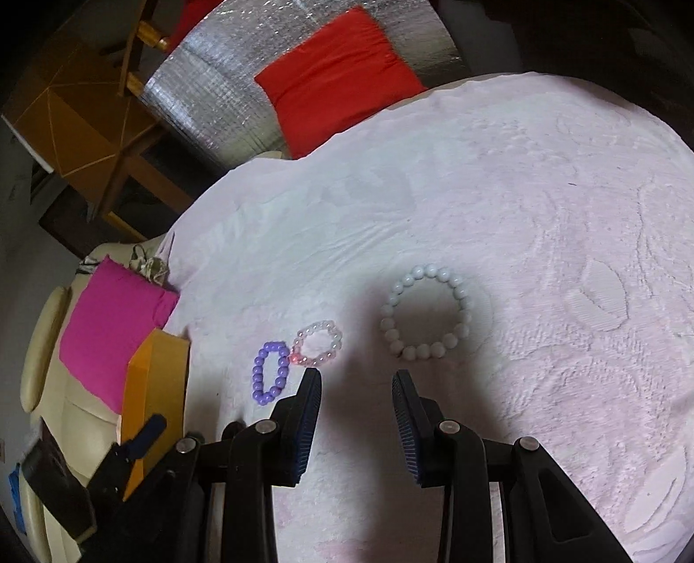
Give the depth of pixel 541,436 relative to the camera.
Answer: about 9.7 cm
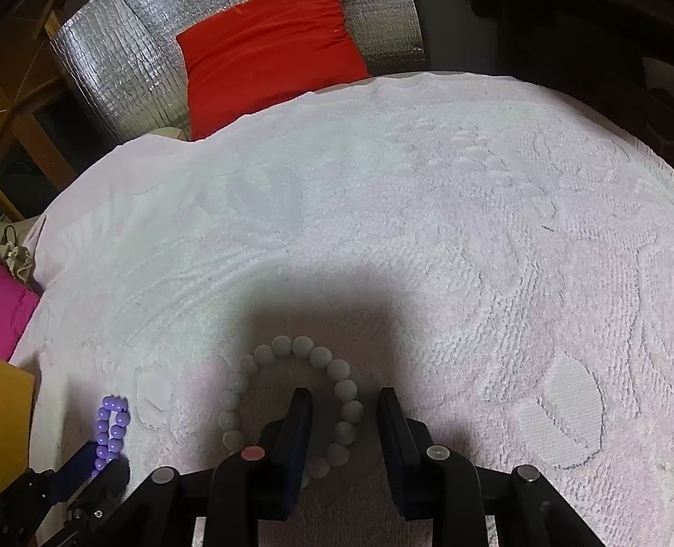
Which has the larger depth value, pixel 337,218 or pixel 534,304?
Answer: pixel 337,218
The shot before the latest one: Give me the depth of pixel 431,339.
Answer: about 16.6 cm
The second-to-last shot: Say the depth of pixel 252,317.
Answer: about 29.9 cm
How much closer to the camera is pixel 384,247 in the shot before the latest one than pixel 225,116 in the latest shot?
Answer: 30.9 cm
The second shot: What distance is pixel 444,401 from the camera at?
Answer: about 10.9 cm
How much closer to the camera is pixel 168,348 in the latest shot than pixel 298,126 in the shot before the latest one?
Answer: 48.2 cm
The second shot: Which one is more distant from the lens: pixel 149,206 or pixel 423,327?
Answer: pixel 149,206
